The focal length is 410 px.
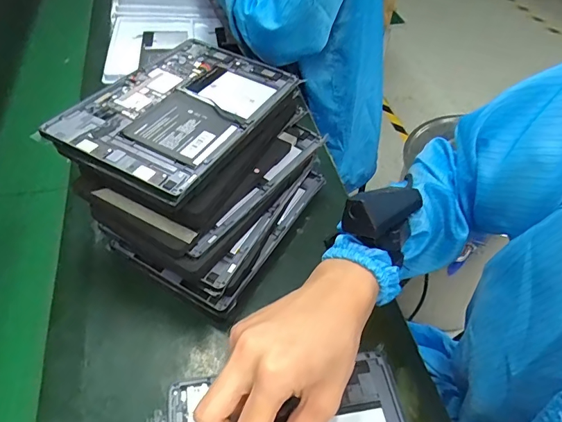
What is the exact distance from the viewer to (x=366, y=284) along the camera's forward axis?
0.297m

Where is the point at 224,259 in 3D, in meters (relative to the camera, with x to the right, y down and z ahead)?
(-0.063, 0.054, 0.451)

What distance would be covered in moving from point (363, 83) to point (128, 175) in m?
0.677

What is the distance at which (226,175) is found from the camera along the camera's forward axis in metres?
0.433

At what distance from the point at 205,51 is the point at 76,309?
1.203ft

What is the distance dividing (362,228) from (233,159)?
185mm

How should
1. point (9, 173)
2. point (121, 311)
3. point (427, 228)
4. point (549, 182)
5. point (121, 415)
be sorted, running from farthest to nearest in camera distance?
point (9, 173)
point (121, 311)
point (121, 415)
point (427, 228)
point (549, 182)

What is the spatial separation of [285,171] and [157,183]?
7.38 inches

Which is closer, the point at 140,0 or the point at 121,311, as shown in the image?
the point at 121,311

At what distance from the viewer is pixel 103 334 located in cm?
43.1

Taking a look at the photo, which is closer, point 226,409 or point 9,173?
point 226,409

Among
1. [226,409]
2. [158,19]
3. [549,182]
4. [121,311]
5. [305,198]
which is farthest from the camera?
[158,19]

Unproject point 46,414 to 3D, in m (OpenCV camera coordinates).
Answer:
(-0.223, 0.193, 0.384)

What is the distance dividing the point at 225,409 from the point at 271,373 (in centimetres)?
3.9

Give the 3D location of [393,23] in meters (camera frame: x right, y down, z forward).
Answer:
(0.507, -0.841, 1.824)

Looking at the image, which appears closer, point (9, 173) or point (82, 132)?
point (82, 132)

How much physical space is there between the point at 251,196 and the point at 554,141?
11.67 inches

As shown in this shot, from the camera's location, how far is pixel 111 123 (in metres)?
0.424

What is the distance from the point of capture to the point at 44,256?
1.647 ft

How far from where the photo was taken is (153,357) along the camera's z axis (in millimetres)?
414

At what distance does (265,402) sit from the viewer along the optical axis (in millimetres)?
233

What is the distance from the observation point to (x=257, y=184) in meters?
0.491

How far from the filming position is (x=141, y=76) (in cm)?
49.2
